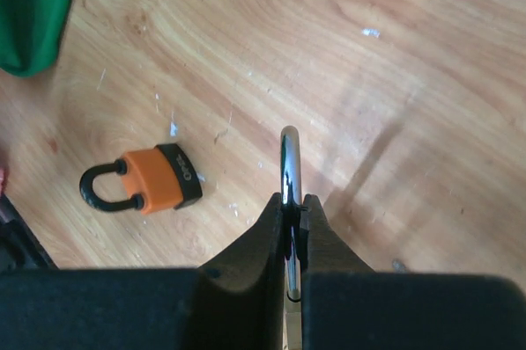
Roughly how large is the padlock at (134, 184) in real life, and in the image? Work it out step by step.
Real size ≈ 7.1 cm
Endpoints: (82, 196), (194, 171)
Size in the image = √((194 - 82)² + (196 - 171)²) = 115 px
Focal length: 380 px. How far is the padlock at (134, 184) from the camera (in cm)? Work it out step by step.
Distance = focal length · real size / size in the image = 380 · 7.1 / 115 = 23.5 cm
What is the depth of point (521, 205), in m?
0.167
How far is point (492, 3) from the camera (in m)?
0.163
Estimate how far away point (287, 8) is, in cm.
21.5
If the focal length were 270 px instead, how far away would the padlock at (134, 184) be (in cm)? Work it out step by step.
Distance = focal length · real size / size in the image = 270 · 7.1 / 115 = 16.7 cm
